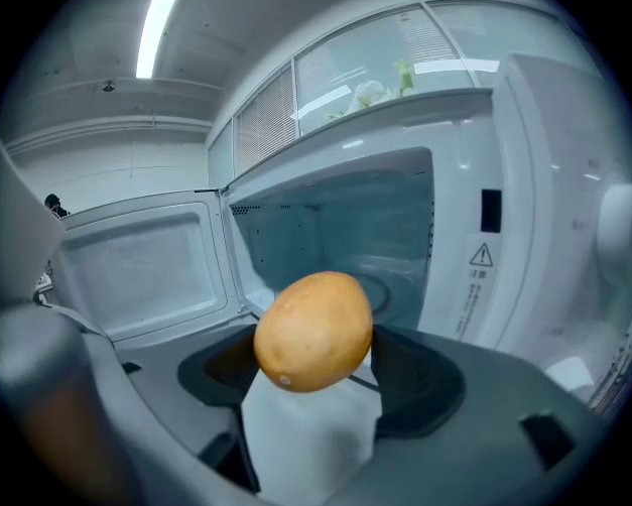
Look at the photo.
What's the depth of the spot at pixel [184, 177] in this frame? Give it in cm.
About 194.1 cm.
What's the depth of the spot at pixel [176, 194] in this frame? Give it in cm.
About 18.0 cm.
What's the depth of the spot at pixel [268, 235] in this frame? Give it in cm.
About 31.2 cm.
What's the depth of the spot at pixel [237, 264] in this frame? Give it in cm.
About 26.2 cm.
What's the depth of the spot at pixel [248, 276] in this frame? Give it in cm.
About 27.9 cm.
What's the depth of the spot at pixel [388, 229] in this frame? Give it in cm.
About 33.4 cm.
